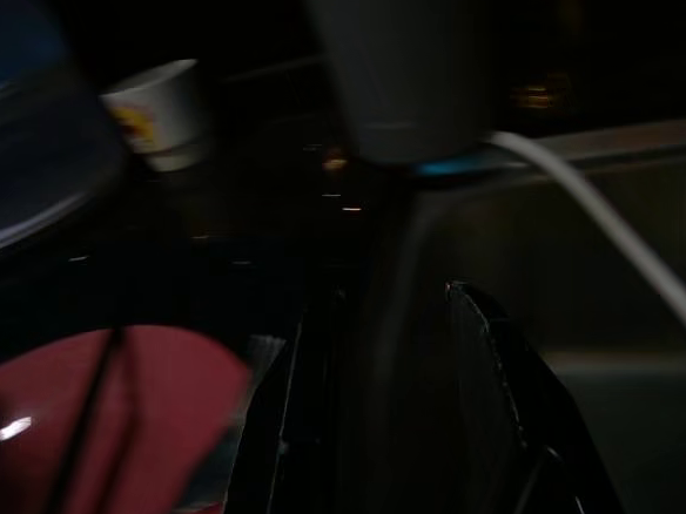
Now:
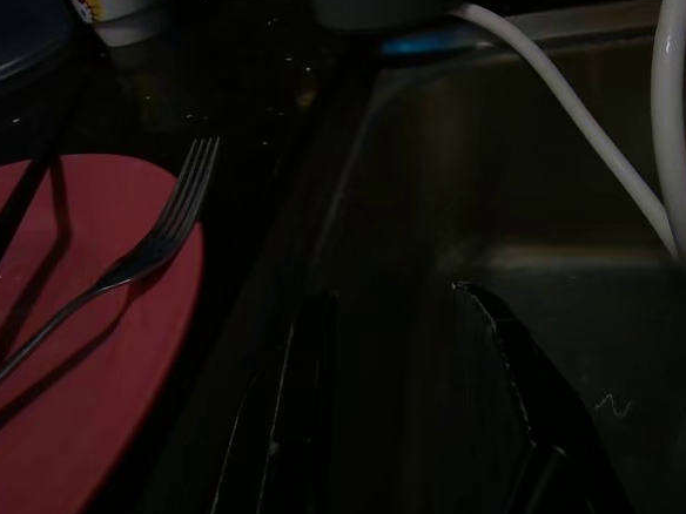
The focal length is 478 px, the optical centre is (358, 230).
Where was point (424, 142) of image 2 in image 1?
[466, 262]
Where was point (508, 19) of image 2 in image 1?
[540, 141]
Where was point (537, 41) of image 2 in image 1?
[571, 161]
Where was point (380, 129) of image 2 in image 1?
[423, 257]
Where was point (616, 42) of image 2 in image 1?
[648, 162]
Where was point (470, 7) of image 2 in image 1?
[501, 135]
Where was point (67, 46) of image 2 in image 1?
[123, 173]
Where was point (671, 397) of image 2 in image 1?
out of view
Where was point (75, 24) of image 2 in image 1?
[130, 151]
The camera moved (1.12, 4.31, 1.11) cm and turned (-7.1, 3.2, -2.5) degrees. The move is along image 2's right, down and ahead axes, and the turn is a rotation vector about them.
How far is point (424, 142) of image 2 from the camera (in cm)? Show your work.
In image 1: (466, 262)
Lens distortion: small
Corrected for the turn = (466, 262) rotated by (7.1, -3.2, 2.5) degrees = (438, 207)
Disparity in y = 207 - 142 = 65 px
Pixels from centre = 207 - 230 = -23 px
Depth = (focal length * move down - pixels from centre * move ahead) / disparity = (478 * 4.31 - (-23) * 1.11) / 65 = (2060.18 - (-25.53)) / 65 = 2085.71 / 65 = 32.1 cm
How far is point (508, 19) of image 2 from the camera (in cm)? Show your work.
In image 1: (540, 141)
Lens distortion: small
Corrected for the turn = (540, 141) rotated by (7.1, -3.2, 2.5) degrees = (520, 88)
Disparity in y = 88 - 19 = 69 px
Pixels from centre = 88 - 230 = -142 px
Depth = (focal length * move down - pixels from centre * move ahead) / disparity = (478 * 4.31 - (-142) * 1.11) / 69 = (2060.18 - (-157.62)) / 69 = 2217.8 / 69 = 32.1 cm
